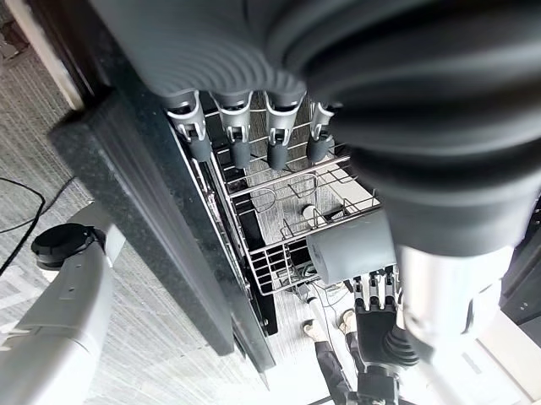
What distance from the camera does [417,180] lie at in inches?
2.80

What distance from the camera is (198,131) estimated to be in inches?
5.19

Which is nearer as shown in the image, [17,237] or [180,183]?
[180,183]

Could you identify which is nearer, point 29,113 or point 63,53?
point 63,53

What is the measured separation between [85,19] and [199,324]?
0.178 metres

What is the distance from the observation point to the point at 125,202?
121 millimetres

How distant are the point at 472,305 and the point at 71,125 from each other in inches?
7.54

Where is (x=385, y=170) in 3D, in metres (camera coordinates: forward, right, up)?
(0.077, 0.032, 0.014)

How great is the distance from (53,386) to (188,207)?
0.273 meters

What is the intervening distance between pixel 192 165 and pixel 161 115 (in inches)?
1.49

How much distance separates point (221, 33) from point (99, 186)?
88mm

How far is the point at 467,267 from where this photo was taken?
0.336ft

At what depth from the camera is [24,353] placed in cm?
28.8

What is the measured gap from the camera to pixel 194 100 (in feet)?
0.365

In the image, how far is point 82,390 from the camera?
0.969 ft

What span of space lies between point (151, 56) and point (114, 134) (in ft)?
0.187

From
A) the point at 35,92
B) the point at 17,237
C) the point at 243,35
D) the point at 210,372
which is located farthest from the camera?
the point at 210,372

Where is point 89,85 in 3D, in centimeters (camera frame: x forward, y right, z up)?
(11.6, -8.3, 5.9)

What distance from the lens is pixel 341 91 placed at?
0.207 feet

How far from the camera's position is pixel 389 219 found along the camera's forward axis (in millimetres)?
106

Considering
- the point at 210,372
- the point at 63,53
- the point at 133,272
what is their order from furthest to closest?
1. the point at 210,372
2. the point at 133,272
3. the point at 63,53

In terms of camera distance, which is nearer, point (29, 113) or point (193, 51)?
point (193, 51)

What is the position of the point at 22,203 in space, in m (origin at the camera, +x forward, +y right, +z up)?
(0.706, -0.686, 0.038)
